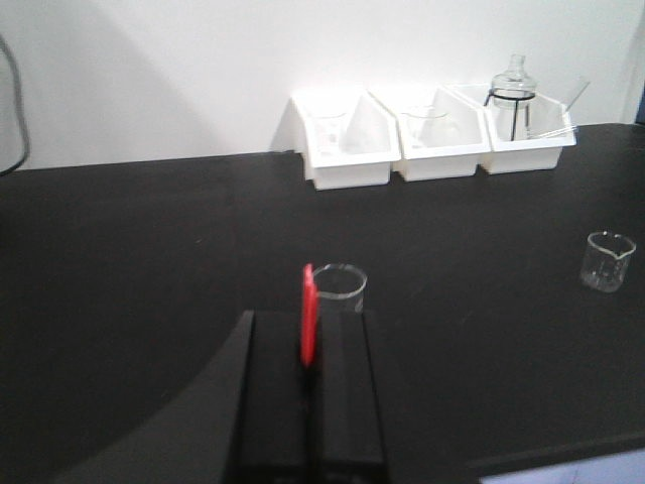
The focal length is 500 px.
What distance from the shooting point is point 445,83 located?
39.90 inches

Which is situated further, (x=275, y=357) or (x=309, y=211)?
(x=309, y=211)

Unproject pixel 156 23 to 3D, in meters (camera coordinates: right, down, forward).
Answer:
(-0.266, -0.339, 0.871)

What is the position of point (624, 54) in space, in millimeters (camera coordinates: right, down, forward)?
(661, -345, 1053)

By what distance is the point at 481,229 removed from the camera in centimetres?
72.2

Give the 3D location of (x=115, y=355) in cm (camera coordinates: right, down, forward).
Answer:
(-20.0, 14.1, 51.5)

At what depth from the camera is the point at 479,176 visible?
87.9 cm

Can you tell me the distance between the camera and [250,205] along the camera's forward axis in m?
0.802

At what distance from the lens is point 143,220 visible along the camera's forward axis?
2.507ft

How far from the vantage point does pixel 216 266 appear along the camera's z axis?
650 mm

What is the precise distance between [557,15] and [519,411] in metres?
0.846

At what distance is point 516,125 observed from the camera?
88.7cm

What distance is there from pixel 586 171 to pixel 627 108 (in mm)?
344

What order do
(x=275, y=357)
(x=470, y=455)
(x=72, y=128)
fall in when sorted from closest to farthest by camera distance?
(x=275, y=357) → (x=470, y=455) → (x=72, y=128)

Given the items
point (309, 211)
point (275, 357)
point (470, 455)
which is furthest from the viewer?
point (309, 211)

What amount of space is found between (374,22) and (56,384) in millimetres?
782

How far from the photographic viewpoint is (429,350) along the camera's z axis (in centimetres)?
50.9

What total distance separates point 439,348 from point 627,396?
16.8 cm

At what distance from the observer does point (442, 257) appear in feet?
2.161

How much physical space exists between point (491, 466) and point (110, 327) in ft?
1.322

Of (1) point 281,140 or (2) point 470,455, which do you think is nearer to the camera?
(2) point 470,455

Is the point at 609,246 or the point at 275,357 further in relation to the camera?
the point at 609,246

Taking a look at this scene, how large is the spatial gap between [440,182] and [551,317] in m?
0.359
